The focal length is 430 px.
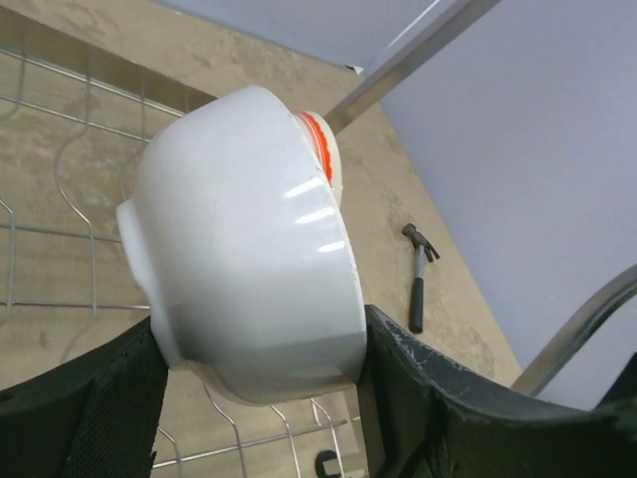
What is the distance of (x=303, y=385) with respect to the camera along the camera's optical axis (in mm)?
117

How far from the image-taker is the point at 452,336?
1.882 ft

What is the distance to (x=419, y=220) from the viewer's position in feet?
2.192

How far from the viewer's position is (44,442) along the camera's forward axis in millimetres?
69

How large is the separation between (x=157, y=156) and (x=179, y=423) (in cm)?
21.5

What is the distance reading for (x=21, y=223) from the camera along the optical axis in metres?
0.252

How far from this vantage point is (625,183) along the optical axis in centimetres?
60.5

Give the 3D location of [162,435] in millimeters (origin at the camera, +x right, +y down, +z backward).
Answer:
(-96, 121, -255)

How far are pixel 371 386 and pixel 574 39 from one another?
695mm

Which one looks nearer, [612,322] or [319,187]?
[319,187]

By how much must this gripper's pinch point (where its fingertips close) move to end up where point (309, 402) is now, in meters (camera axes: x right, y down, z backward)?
(0.008, 0.108, -0.203)

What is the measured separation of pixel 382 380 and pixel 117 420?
6.7 centimetres

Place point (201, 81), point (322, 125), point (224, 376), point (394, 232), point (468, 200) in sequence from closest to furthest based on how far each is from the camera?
1. point (224, 376)
2. point (322, 125)
3. point (201, 81)
4. point (394, 232)
5. point (468, 200)

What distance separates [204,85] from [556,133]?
0.511m

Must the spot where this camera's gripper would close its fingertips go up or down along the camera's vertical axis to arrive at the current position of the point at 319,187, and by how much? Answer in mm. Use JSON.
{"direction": "up", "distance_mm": 39}

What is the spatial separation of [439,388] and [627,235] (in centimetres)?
66.2

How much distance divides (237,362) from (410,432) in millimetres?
45

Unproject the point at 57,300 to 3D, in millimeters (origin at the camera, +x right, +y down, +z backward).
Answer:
(-158, 37, -247)

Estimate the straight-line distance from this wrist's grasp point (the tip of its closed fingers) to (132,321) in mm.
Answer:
169

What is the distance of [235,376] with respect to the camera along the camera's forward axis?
111 mm

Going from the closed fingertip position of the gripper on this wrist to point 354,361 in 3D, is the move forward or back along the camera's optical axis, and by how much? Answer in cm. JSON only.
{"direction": "back", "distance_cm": 3.1}

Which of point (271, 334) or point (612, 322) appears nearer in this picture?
point (271, 334)

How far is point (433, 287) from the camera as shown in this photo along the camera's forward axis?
60.2 cm

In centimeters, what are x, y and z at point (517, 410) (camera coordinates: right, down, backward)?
(3.1, 2.7, -6.8)

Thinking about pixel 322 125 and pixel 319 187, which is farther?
pixel 322 125

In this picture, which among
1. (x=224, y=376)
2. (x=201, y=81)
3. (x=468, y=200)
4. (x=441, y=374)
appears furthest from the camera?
(x=468, y=200)

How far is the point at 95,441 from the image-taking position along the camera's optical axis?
0.087m
